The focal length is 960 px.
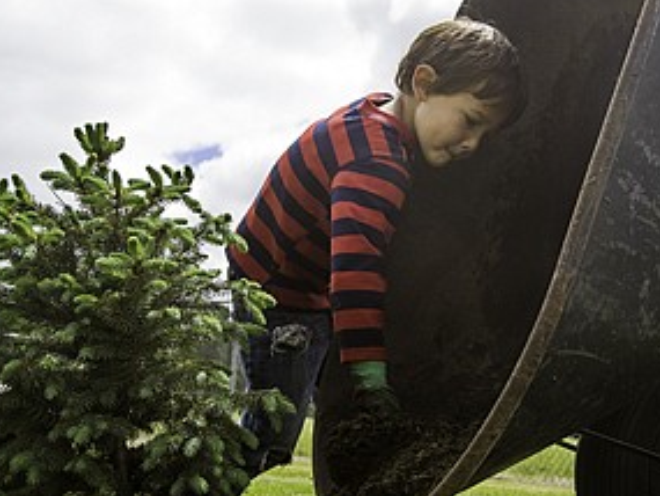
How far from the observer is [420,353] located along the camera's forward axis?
2.34m

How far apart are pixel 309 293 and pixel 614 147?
102 cm

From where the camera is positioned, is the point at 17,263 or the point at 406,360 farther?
the point at 406,360

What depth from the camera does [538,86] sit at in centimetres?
246

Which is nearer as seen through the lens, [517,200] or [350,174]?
[350,174]

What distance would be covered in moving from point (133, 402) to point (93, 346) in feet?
0.43

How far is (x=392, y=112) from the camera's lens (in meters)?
2.32

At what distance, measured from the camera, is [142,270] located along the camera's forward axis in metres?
1.78

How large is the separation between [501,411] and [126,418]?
737mm

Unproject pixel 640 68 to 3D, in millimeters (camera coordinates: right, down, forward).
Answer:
(499, -289, 1511)

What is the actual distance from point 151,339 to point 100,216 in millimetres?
261

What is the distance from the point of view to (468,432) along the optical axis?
5.99 feet

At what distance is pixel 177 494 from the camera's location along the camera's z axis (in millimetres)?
1752

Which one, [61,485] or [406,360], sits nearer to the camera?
[61,485]

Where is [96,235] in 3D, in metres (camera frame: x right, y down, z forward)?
(-0.45, -0.03, 1.85)

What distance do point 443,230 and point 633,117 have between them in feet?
3.15

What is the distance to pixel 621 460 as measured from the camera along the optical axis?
2095 millimetres

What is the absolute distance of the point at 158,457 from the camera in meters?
1.73

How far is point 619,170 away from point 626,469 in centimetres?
87

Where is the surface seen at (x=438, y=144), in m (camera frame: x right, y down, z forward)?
(0.25, -0.24, 2.22)

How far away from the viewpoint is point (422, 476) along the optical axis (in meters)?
1.67

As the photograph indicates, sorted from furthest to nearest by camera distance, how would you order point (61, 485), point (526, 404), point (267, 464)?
1. point (267, 464)
2. point (61, 485)
3. point (526, 404)

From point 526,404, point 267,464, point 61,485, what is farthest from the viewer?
point 267,464
